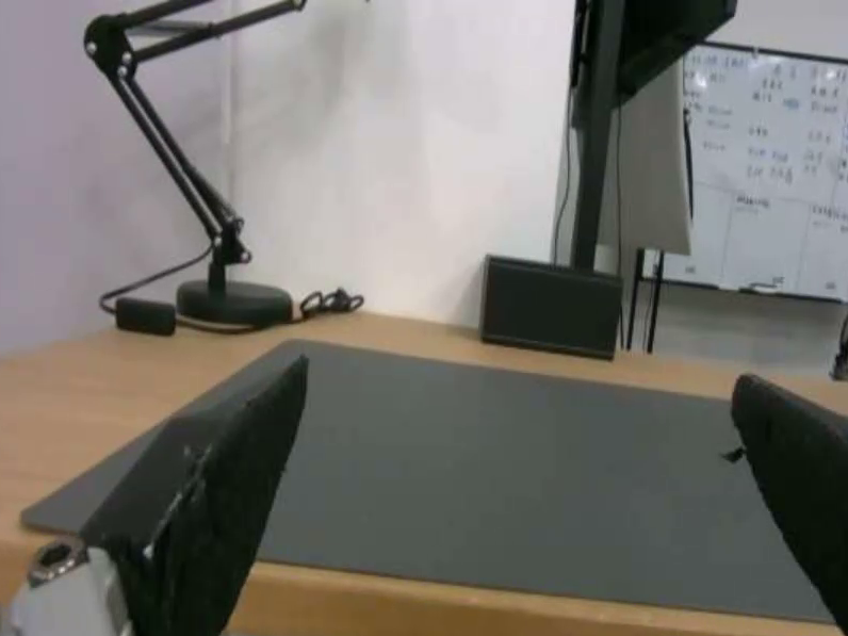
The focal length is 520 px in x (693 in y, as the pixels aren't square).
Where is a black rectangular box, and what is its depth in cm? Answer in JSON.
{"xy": [548, 307], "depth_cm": 76.9}
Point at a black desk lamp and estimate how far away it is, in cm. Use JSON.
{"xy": [213, 299], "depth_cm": 66.4}
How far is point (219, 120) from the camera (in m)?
0.80
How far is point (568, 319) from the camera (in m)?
0.77
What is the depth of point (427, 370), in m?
0.59
